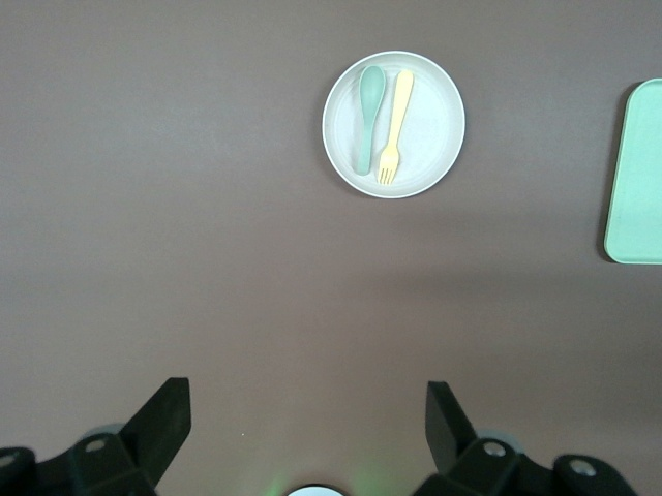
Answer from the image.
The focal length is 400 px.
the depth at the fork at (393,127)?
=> 57.5 cm
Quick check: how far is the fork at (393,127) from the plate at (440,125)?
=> 6.8 cm
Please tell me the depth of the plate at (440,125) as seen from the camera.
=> 57.8 cm
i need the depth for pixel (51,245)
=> 61.9 cm
